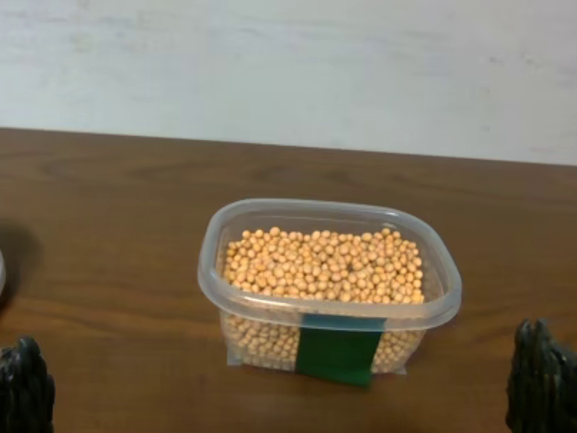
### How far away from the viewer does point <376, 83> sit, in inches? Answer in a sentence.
The camera sees point <376, 83> at a depth of 23.0 in.

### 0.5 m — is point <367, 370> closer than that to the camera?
yes

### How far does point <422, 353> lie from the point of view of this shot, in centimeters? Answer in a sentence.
From the lens, point <422, 353> is about 32.5 cm away.

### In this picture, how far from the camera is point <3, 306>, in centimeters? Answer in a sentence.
The camera sees point <3, 306> at a depth of 32.7 cm.

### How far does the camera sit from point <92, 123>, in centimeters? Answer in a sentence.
Point <92, 123> lies at roughly 59.4 cm from the camera.

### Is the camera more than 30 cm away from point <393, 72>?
yes

